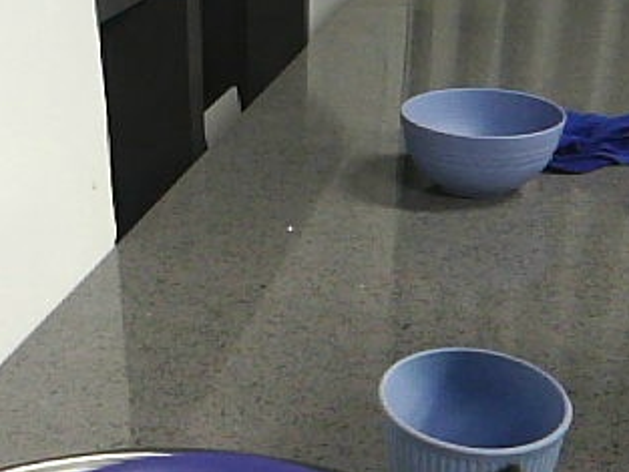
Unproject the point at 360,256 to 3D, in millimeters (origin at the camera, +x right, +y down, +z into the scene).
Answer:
(37, 16, 805)

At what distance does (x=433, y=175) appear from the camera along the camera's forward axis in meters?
0.905

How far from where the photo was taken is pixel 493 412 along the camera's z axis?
18.52 inches

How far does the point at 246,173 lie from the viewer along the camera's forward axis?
37.92 inches

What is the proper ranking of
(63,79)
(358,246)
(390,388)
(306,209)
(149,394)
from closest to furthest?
(390,388)
(149,394)
(63,79)
(358,246)
(306,209)

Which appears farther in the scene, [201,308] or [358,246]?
[358,246]

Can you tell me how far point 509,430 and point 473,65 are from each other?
92.9 centimetres

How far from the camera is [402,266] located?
792 millimetres

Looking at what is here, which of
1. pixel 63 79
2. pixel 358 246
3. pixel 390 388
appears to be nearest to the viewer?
pixel 390 388

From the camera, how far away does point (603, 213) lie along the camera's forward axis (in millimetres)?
884

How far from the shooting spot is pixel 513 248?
82.3cm

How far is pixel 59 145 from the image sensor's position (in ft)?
2.262

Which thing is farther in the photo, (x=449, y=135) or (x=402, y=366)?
(x=449, y=135)

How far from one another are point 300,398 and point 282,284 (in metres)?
0.153

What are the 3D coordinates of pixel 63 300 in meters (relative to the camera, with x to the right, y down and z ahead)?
(-0.188, 0.048, 0.726)

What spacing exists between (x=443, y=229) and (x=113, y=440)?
0.381 meters

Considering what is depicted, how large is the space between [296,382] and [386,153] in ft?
1.399

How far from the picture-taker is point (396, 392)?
1.555 feet

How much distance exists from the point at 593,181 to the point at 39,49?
1.780ft

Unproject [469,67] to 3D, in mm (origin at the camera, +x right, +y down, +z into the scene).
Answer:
(199, -218, 1318)

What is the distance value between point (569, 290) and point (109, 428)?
1.197ft

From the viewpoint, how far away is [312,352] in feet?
2.213

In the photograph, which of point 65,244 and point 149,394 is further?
point 65,244
